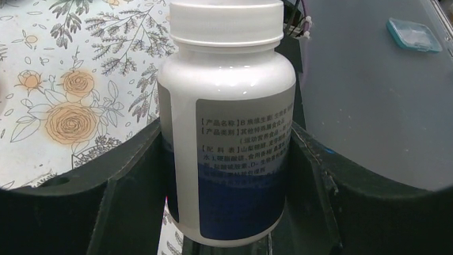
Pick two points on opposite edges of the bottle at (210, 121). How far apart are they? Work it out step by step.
Real size: about 4.6 cm
Opposite edges: (161, 121), (291, 121)
Size in pixels = 291 - 161 = 130 px
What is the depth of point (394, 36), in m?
0.559
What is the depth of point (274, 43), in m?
0.100
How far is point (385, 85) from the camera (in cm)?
47.4
